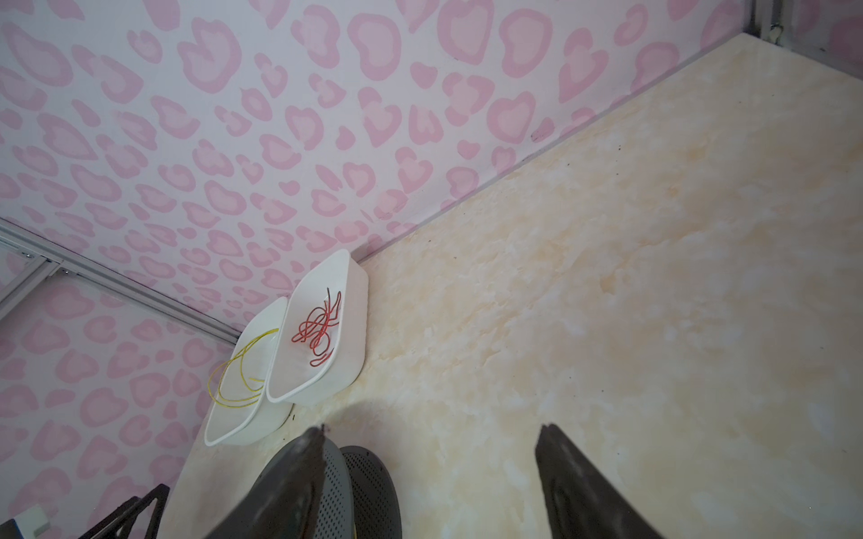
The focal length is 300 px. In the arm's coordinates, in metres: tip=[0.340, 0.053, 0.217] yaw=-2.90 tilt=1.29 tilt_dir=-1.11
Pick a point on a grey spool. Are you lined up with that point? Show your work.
Grey spool: pixel (375, 513)
Where the gripper would land, going straight down: (601, 514)
Error right in the image ≈ -0.221 m
Error up in the image ≈ 0.016 m
Image right, in the arm's axes = (cos(yaw), sin(yaw)) = (cos(-2.90), sin(-2.90)) = (-0.971, -0.239)
Image up, in the arm's axes = (-sin(yaw), cos(yaw)) = (0.239, -0.971)
Move = error right × image right + error up × image up = -0.221 × (-0.971, -0.239) + 0.016 × (0.239, -0.971) = (0.218, 0.037) m
Target = tip + move = (0.340, 0.053) + (0.218, 0.037) = (0.558, 0.090) m
Distance to move = √(0.218² + 0.037²) = 0.221 m
Lined up (within 0.02 m)? 0.221 ≥ 0.02, so no
